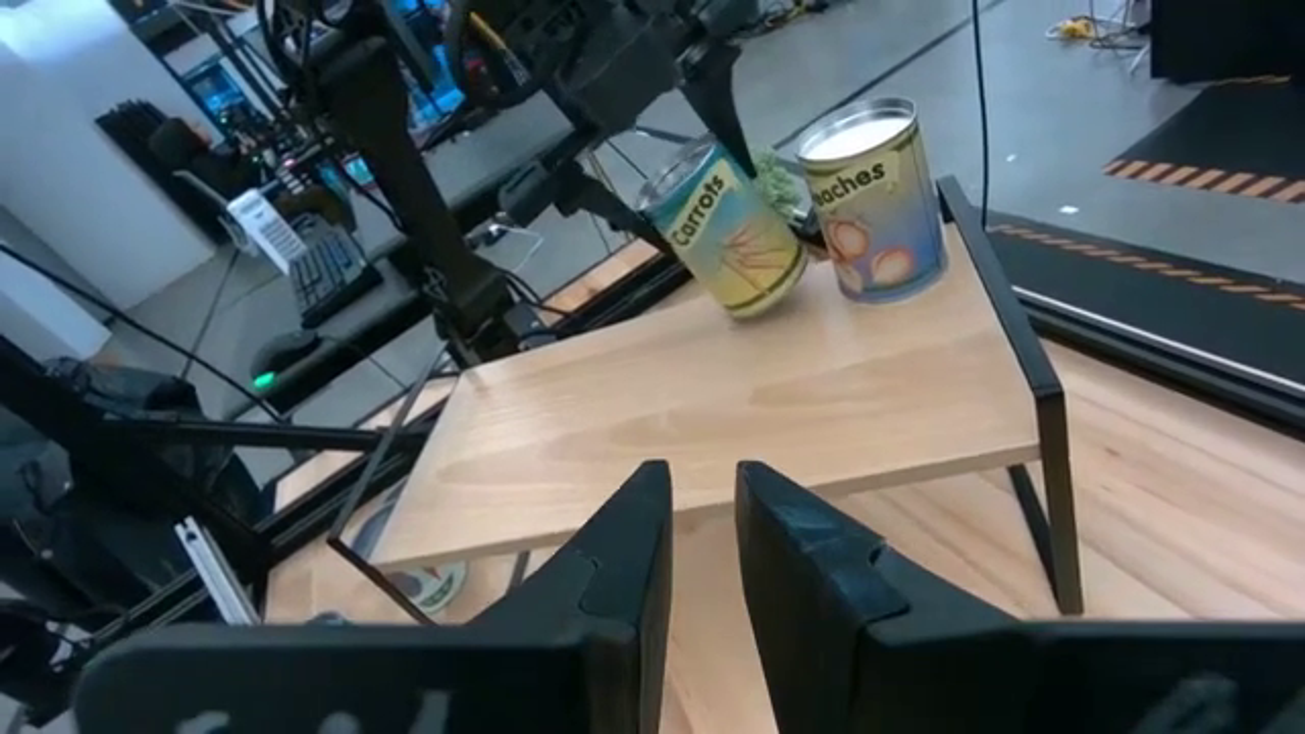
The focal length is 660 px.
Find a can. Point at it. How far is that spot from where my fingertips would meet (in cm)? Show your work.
Where the fingertips would meet: at (711, 483), depth: about 10.9 cm
Can: at (863, 162), depth: about 34.1 cm
Forward = object depth - fingertip depth = 34.1 - 10.9 = 23.2 cm
Right of the fingertips: about 10.1 cm
Down from the fingertips: about -12.7 cm
Total distance = sqrt(forward^2 + right^2 + down^2) = sqrt(23.2^2 + 10.1^2 + (-12.7)^2) = 28.3 cm
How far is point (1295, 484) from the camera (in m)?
0.36
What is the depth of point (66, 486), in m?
1.16
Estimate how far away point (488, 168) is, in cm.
108.0
